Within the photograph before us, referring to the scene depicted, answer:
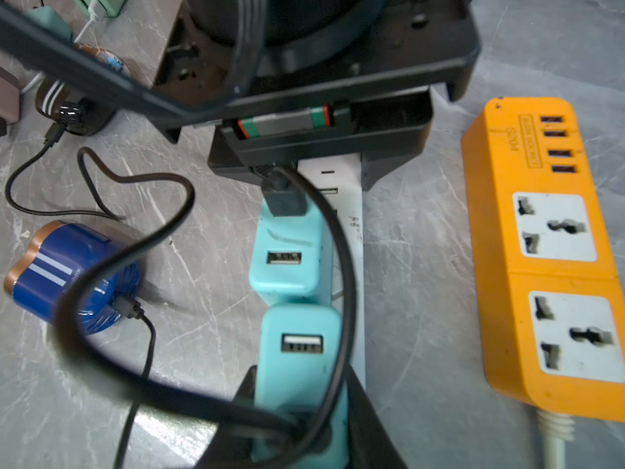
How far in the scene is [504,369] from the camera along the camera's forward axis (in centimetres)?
13.6

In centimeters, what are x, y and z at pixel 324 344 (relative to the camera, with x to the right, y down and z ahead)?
(0.3, 3.1, 8.1)

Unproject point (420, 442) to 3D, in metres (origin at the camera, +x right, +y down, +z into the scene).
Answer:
(0.057, 0.102, 0.144)

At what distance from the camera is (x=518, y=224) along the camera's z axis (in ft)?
0.470

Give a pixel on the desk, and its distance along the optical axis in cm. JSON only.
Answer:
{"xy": [420, 264], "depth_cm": 17.1}

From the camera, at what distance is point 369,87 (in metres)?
0.073

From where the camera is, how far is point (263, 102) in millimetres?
77

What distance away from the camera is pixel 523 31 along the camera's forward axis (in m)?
0.221

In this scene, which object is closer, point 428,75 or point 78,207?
point 428,75

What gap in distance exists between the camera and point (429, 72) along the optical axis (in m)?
0.069

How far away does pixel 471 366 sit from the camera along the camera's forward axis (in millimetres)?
153

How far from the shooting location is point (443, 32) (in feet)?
0.233

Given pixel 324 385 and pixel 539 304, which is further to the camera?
pixel 539 304

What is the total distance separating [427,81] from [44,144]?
284 millimetres

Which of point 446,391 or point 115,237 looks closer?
point 446,391

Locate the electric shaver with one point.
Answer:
[69, 273]

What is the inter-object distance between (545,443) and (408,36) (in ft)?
0.590

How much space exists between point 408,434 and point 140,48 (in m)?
0.365

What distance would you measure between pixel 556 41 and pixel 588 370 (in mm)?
231
